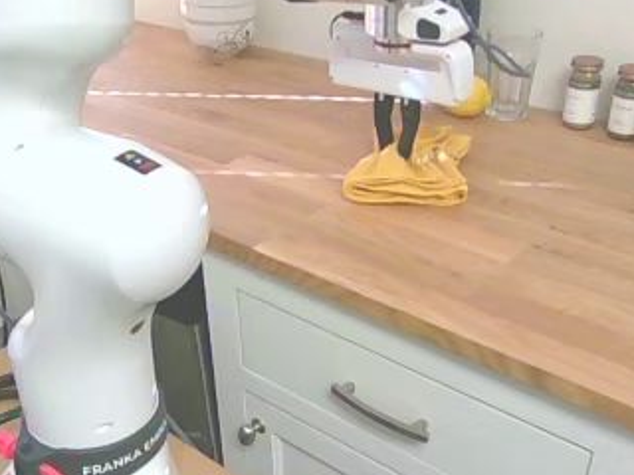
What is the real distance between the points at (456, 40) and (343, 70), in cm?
16.6
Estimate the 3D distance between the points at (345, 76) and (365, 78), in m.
0.03
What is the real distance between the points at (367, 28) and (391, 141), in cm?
16.2
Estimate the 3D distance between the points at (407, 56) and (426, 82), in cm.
4.2
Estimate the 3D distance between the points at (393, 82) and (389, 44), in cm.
5.2
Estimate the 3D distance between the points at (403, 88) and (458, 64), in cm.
8.6
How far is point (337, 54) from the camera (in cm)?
103.7
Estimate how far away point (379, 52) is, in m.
1.00
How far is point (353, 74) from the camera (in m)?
1.03
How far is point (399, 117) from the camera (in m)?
1.03
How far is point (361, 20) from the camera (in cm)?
100.9
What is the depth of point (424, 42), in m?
0.94
